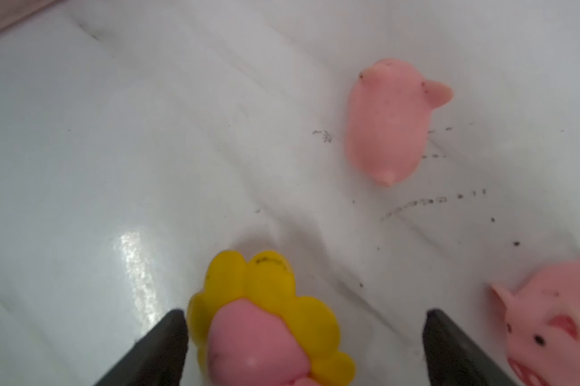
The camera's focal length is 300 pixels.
To reach the toy, which way would the pink pig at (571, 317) need to slide across the image, right or left? -> left
Is the pink pig located up or down from the toy, as seen in the picture? -> down
Does a 2 centimetres forward stroke of the gripper leave the fingertips short of the toy? -> yes
